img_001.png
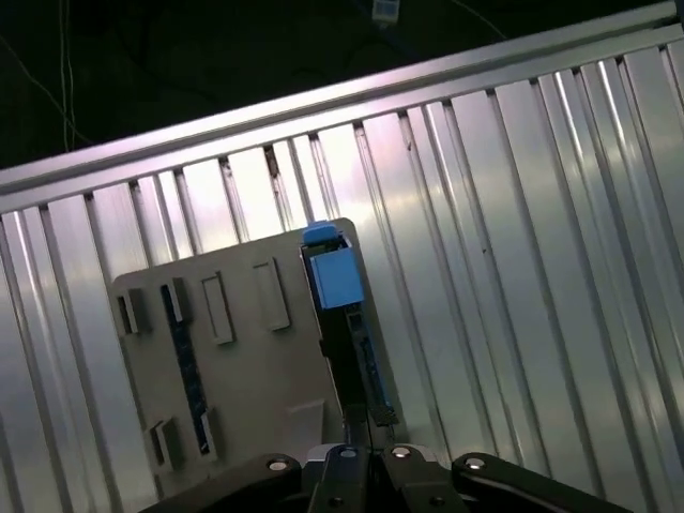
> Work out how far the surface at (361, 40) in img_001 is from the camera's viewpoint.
Roughly 1220 millimeters.
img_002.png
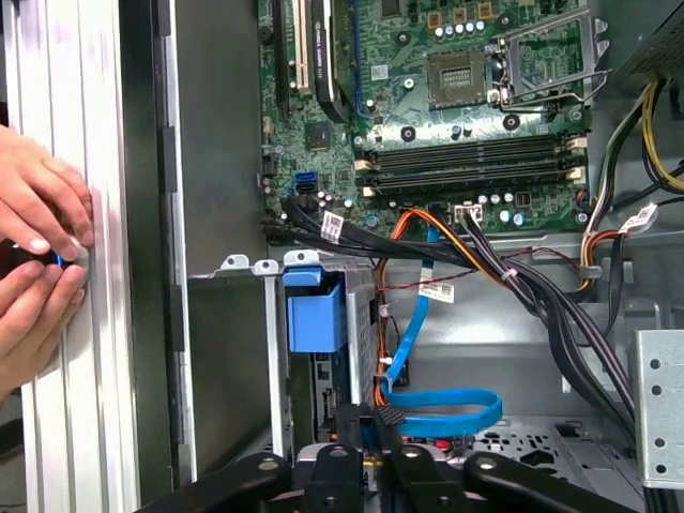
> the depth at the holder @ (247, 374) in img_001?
347 millimeters.
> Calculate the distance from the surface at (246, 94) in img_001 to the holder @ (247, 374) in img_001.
Around 1051 millimeters.
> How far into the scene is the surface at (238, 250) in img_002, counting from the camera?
297 millimeters from the camera.
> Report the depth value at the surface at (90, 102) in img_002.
422 millimeters.
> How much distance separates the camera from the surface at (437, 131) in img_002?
I'd say 325 millimeters.
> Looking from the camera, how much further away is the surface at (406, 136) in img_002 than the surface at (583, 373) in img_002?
That's about 125 millimeters.
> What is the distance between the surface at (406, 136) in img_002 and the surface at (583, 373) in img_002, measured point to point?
206 millimeters
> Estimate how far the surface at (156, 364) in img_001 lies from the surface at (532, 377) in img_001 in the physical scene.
They're about 316 millimeters apart.
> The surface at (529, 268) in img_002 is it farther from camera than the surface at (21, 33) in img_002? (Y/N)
N.
